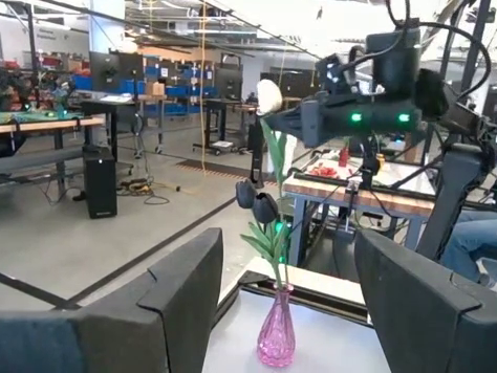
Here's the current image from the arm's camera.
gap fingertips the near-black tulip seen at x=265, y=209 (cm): 36.3
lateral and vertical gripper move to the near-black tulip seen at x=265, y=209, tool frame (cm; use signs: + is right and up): (-0.6, -13.4)
